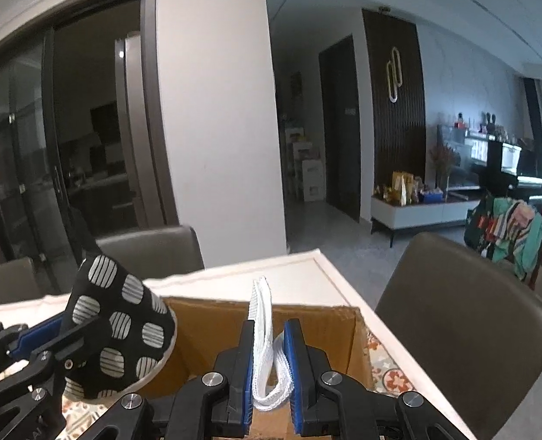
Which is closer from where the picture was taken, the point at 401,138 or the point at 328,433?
the point at 328,433

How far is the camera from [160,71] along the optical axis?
113.1 centimetres

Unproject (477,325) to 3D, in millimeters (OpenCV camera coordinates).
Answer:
(316, 146, 292)

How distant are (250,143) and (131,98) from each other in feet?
2.548

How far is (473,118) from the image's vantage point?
7.840ft

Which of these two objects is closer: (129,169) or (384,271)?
(129,169)

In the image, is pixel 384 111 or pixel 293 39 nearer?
pixel 384 111

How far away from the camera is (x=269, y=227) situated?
1525mm

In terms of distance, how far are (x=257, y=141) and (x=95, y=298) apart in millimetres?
1318

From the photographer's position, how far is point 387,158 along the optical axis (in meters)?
2.363

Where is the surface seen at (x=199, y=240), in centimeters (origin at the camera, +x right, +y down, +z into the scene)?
(-39.9, 10.9, 145.6)

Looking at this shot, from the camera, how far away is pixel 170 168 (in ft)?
4.278

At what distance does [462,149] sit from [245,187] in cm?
259.8

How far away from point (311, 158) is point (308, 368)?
12.379 feet

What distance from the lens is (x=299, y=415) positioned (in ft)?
0.197

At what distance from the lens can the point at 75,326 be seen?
103 mm

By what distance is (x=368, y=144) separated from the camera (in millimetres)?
2409
